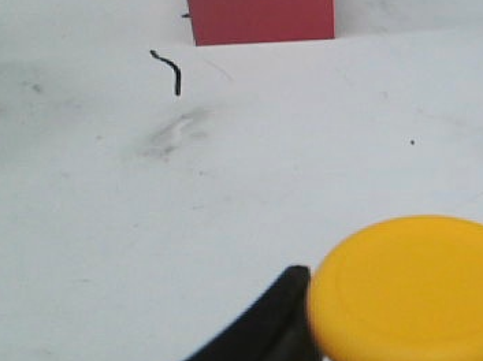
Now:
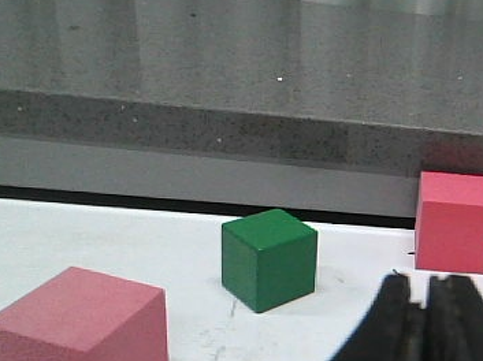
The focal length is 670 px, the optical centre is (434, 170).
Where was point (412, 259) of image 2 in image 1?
[188, 27]
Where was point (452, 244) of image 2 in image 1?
out of view
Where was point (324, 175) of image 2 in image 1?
out of view
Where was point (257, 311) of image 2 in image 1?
out of view
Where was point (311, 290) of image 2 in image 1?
out of view
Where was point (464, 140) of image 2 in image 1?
out of view
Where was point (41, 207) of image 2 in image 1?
out of view
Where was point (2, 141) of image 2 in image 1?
out of view
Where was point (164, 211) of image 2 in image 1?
out of view
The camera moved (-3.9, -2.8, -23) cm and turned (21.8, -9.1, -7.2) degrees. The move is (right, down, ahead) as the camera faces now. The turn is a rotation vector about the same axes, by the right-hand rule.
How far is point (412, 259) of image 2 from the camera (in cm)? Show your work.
Same point in image 1: (188, 27)
Lens distortion: small
Without the rotation = (188, 27) rotated by (-21.8, 9.1, 7.2) degrees = (309, 264)
Parallax in x = 309 - 412 = -103 px
Pixels from centre = 309 - 434 = -125 px
Depth = (focal length * move right - pixels from centre * move ahead) / parallax = (670 * (-3.9) - (-125) * (-23)) / (-103) = (-2613 - 2875) / (-103) = -5488 / (-103) = 53.3 cm
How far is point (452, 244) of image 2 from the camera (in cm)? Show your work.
Same point in image 1: out of view, so can't triangulate
Depth ~ 52.0 cm
